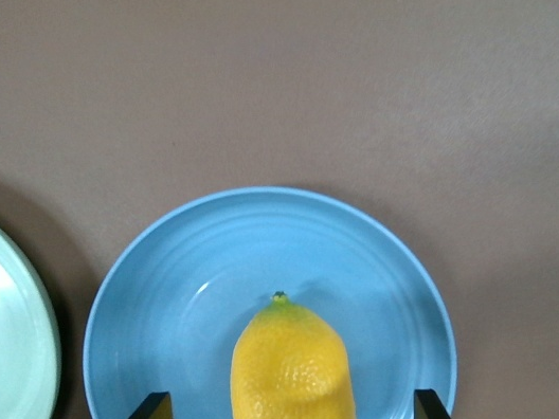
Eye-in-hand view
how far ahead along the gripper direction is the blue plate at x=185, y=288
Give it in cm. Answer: 6.3 cm
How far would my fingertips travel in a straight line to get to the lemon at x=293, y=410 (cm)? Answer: 1.4 cm
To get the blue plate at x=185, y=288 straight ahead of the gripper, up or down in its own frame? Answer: up
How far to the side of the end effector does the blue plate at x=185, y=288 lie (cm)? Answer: 6.2 cm to the left
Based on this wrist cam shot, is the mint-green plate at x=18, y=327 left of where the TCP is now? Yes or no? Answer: yes
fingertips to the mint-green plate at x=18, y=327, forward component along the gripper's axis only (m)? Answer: 0.057 m
